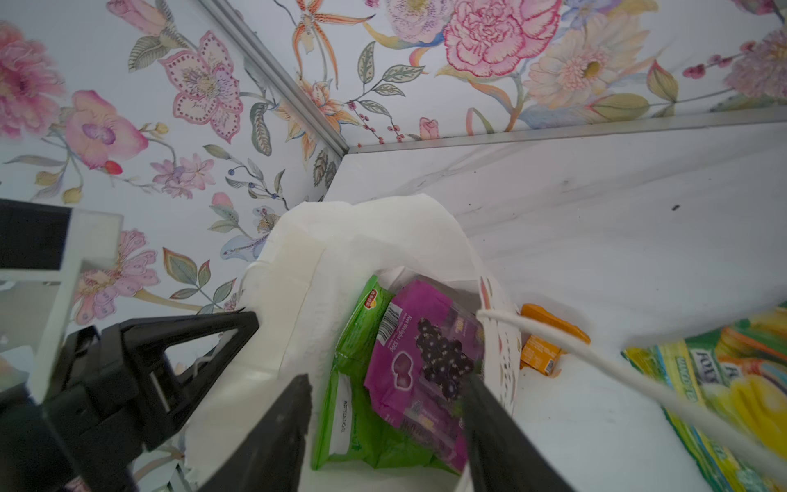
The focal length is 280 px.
Q: Project the fingertip-to-green packet at (362, 331) vector onto the approach axis: how long is it? Reply in plain English.
A: Moving straight along its axis, the tool tip reaches the level of the green packet at (362, 331) after 14.2 centimeters.
Q: Based on this wrist cam shot, is the purple packet at (422, 362) left of where the TCP is now?
A: no
Q: how far left or right do the fingers have to go to be in line with the green packet at (362, 331)
Reply in plain English.
A: The arm's lateral step to align the jaws with the green packet at (362, 331) is 2.4 centimeters left.
Q: How far forward along the approach axis does the purple packet at (422, 362) sit relative to the gripper's fingertips? Reply in plain English.
A: The fingertips would come level with the purple packet at (422, 362) after a forward move of 12.9 centimeters.
